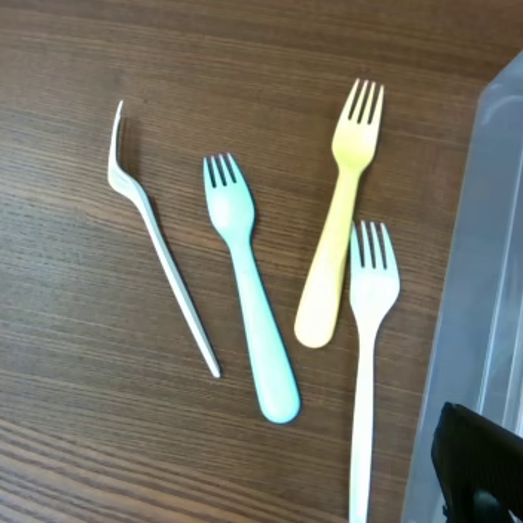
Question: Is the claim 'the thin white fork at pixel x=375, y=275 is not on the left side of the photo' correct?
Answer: yes

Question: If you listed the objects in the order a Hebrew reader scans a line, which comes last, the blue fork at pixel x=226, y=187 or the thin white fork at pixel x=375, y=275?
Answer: the blue fork

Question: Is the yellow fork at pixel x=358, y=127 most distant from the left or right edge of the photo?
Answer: left

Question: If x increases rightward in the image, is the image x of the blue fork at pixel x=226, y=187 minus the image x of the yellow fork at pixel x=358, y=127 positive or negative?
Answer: negative

